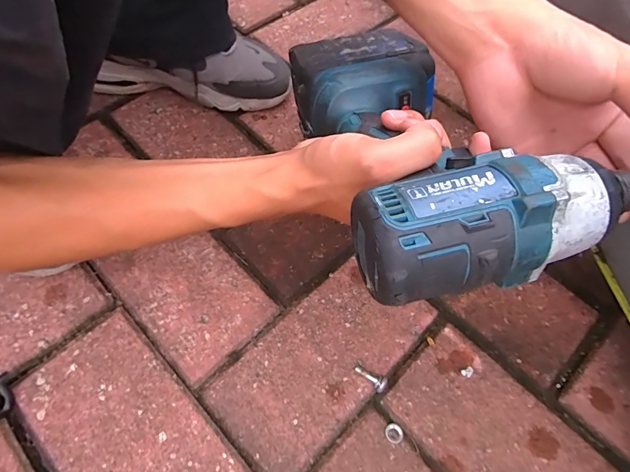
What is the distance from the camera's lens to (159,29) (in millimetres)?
406

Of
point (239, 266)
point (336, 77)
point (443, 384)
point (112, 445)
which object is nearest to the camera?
point (336, 77)

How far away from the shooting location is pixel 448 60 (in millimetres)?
241

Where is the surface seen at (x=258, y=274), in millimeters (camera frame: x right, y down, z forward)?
(-60, 40, 399)

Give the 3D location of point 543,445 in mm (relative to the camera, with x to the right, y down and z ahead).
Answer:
(201, 185, 336)

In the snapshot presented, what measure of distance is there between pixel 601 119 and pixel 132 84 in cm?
49.1

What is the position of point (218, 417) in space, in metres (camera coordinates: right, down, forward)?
(-0.085, 0.160, 0.336)

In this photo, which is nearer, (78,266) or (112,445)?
(112,445)

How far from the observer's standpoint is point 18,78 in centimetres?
16.8

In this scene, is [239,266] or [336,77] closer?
[336,77]

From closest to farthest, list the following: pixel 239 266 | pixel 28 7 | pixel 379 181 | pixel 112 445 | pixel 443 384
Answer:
pixel 28 7 < pixel 379 181 < pixel 112 445 < pixel 443 384 < pixel 239 266

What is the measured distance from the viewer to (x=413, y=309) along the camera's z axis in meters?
0.39

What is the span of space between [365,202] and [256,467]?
26.4 cm

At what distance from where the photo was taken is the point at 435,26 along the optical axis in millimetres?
232

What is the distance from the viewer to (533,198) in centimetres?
16.4

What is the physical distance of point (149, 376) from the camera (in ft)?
1.13

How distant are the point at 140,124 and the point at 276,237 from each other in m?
0.23

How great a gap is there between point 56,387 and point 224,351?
14.5 cm

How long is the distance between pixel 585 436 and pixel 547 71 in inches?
12.61

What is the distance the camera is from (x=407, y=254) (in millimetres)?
165

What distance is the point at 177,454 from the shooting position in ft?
1.04

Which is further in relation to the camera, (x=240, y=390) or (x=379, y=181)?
(x=240, y=390)

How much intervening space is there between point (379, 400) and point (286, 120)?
344 mm
